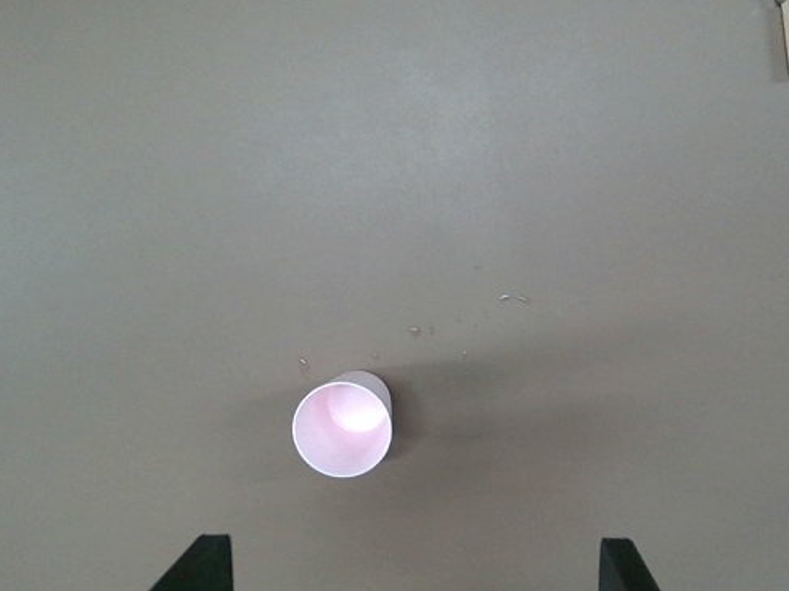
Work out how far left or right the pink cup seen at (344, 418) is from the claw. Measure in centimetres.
My estimate is 9.1 centimetres left.
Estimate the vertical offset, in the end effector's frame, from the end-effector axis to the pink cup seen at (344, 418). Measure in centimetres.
It's 6.2 centimetres down.
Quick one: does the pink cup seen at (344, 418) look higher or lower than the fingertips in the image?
In the image, the pink cup seen at (344, 418) appears higher than the fingertips.
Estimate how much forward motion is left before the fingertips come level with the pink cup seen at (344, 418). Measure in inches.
15.2 inches more.
